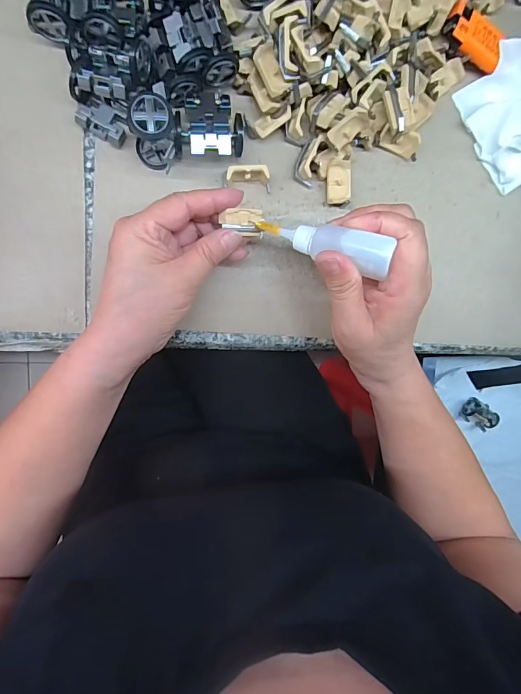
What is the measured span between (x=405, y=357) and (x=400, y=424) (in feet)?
0.20

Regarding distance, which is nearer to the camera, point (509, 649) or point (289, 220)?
point (509, 649)

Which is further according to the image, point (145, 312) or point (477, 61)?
point (477, 61)

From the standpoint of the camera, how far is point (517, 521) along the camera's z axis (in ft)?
2.17

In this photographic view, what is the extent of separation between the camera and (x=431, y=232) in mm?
328

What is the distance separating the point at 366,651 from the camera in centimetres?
15.4

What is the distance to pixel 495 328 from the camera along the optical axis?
0.34 metres

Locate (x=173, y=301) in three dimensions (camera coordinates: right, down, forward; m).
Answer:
(-0.054, -0.028, 0.237)

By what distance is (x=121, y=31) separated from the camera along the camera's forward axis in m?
0.26

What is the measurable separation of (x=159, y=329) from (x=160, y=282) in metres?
0.03

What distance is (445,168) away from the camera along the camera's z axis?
0.33 meters

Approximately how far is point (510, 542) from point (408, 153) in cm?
32.3

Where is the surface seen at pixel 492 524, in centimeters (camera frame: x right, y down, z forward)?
(18.8, 14.4, 31.0)

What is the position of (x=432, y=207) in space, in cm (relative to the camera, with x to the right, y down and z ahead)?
(14.2, -11.5, 32.5)

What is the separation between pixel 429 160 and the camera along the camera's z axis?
0.32m

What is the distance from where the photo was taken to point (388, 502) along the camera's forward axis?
0.869 ft

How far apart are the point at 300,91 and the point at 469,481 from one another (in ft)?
1.06

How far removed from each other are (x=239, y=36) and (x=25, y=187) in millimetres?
193

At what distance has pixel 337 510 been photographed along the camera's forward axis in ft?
0.77

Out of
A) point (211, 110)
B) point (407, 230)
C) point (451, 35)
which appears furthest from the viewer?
point (451, 35)

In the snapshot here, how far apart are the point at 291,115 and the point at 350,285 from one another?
147 millimetres

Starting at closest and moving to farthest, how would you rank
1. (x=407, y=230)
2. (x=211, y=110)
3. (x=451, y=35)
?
(x=407, y=230) < (x=211, y=110) < (x=451, y=35)

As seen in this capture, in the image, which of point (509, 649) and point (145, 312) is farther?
point (145, 312)
